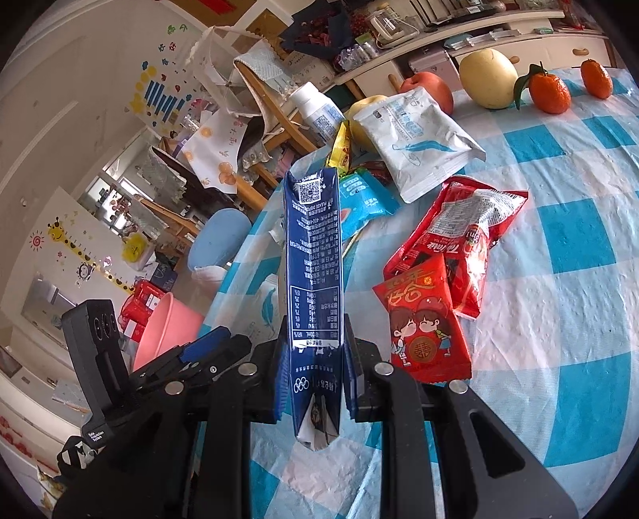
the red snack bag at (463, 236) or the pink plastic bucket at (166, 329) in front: the red snack bag
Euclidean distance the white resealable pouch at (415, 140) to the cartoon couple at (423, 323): 17.2 cm
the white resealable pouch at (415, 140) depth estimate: 20.0 cm
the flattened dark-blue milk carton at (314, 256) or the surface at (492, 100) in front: the flattened dark-blue milk carton at (314, 256)
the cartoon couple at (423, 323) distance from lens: 12.3 cm
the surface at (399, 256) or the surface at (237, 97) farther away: the surface at (237, 97)
